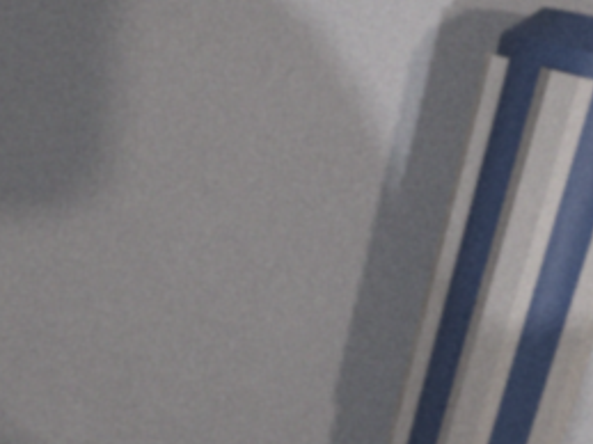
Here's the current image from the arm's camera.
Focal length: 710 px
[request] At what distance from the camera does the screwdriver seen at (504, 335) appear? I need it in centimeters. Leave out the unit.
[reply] 6.0
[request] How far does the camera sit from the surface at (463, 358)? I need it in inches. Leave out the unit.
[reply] 2.5
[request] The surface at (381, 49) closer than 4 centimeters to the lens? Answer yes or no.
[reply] no
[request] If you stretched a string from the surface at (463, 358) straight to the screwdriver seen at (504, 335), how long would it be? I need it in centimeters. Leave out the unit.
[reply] 0.5
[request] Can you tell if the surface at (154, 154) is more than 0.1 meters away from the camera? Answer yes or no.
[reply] no
